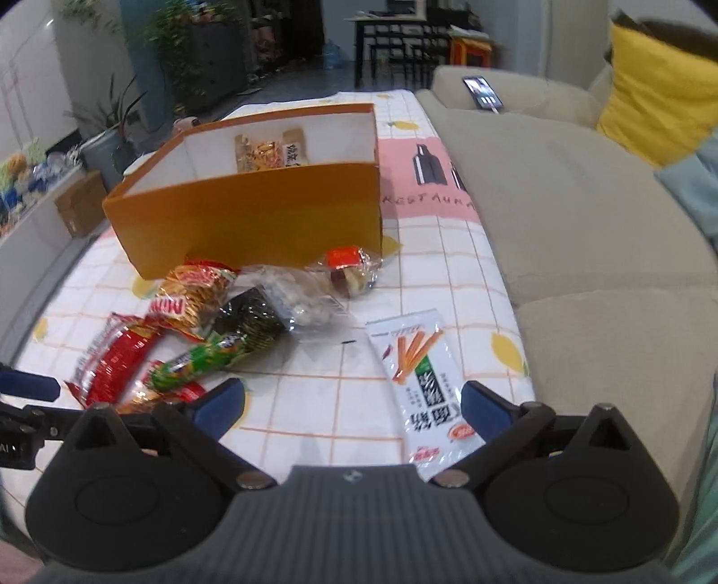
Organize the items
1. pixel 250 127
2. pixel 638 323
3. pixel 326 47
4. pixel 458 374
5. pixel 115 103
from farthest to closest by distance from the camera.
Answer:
1. pixel 326 47
2. pixel 115 103
3. pixel 250 127
4. pixel 638 323
5. pixel 458 374

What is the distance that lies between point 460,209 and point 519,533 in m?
0.41

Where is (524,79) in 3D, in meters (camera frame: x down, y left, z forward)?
(-0.731, -0.556, 0.818)

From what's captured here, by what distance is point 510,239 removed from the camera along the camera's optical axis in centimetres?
37.5

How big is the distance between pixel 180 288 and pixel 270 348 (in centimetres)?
9.6

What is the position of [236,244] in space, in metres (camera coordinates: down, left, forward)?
(-0.058, 0.116, 0.311)

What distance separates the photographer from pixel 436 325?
27.3cm

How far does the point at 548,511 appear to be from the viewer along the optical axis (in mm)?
44

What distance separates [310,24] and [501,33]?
3743mm

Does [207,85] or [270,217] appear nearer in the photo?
[270,217]

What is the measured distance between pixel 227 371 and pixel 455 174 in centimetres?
42.0

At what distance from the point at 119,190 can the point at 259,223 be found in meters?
0.19

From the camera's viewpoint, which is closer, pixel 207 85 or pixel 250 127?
pixel 250 127

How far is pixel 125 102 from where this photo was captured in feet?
5.75

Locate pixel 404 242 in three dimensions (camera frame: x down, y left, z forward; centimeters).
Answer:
(-6.6, -5.4, 36.1)

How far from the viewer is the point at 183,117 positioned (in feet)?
8.01

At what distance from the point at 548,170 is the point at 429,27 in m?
2.87

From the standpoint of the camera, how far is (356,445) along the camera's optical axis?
0.22 meters

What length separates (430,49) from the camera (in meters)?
2.59

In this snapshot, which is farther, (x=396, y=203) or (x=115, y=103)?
(x=115, y=103)

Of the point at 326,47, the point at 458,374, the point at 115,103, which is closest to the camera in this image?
the point at 458,374

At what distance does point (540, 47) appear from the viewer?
1576mm

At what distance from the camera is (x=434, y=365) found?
243mm
